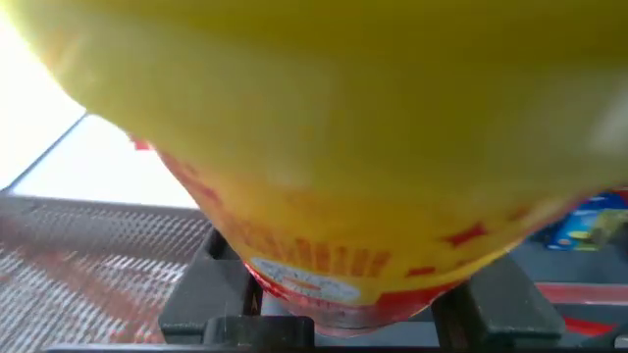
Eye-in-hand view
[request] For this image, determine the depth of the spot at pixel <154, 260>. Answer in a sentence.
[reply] It's about 40.1 centimeters away.
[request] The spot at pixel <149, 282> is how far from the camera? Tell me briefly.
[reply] 38.4 centimeters from the camera.
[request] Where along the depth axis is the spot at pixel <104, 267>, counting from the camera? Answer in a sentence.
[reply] It's roughly 39.8 centimeters from the lens.
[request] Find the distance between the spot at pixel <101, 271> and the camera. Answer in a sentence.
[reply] It's 39.5 centimeters away.
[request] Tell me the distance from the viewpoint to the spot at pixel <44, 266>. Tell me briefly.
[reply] 40.3 centimeters.
